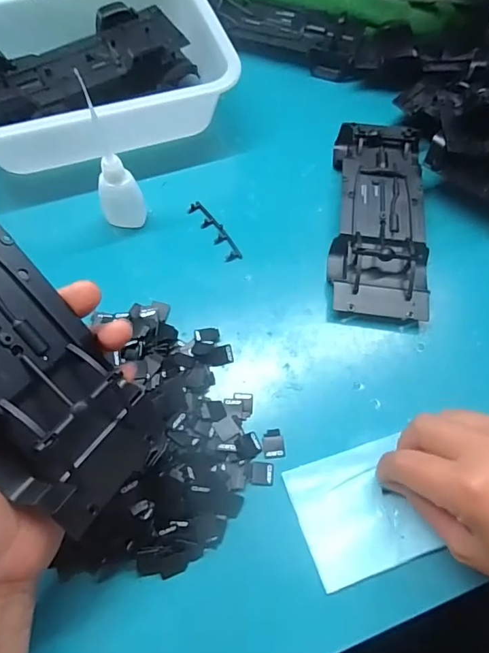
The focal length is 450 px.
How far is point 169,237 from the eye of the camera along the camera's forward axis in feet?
1.246

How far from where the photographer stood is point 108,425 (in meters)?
0.225

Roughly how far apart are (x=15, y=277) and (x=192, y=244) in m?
0.187

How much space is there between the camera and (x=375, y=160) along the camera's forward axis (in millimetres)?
395

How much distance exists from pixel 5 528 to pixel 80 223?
0.265 metres

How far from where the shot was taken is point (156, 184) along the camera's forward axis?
40.3 cm

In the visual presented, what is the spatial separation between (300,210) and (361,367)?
15.0 cm

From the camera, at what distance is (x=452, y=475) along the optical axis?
0.722ft

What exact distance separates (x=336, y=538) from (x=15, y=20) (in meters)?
0.515

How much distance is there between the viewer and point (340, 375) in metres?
0.328

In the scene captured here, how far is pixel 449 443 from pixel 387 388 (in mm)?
89

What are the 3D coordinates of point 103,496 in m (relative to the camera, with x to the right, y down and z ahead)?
(-0.068, 0.082, 0.216)

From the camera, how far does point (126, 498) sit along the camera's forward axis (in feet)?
0.882

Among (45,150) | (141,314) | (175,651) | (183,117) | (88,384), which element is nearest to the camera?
(88,384)

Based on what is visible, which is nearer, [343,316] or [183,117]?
[343,316]

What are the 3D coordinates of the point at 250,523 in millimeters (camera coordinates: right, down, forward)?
(4, 124, 281)

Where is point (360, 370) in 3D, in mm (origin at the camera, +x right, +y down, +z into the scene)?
(85, 32, 330)

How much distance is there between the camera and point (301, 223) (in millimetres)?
386

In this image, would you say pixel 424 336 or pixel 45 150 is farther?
pixel 45 150

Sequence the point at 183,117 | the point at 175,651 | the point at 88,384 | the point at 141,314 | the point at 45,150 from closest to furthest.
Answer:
the point at 88,384 → the point at 175,651 → the point at 141,314 → the point at 45,150 → the point at 183,117

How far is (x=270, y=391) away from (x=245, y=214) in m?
0.161

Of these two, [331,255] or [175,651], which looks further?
[331,255]

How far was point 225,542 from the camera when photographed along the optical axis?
0.904 feet
